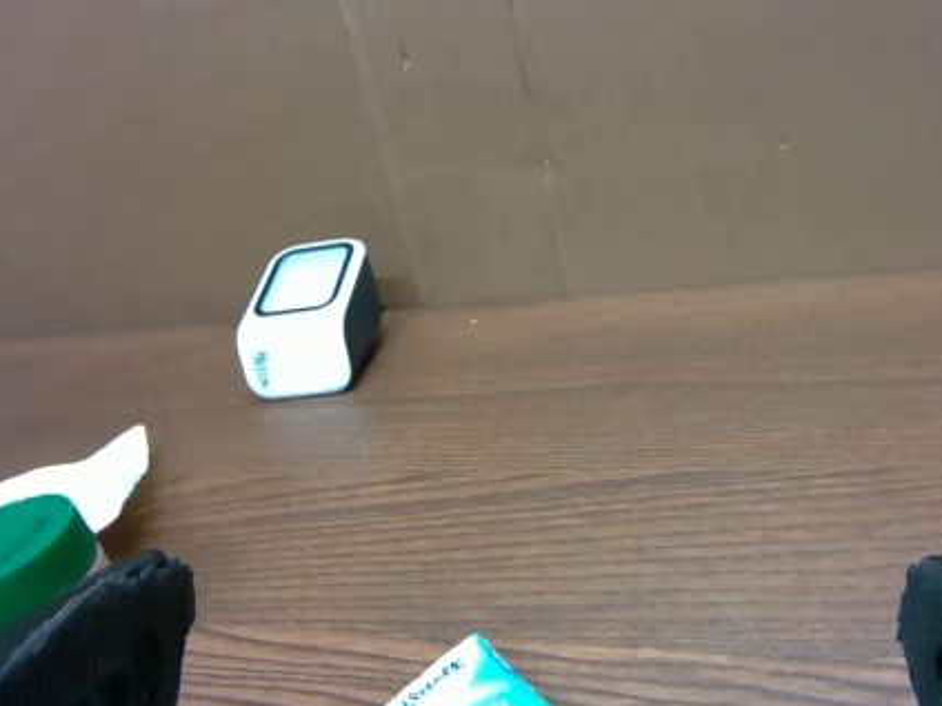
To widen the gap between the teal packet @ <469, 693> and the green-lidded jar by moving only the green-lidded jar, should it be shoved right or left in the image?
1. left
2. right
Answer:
1.
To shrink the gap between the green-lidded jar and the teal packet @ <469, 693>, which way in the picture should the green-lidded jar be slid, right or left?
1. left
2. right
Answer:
2.
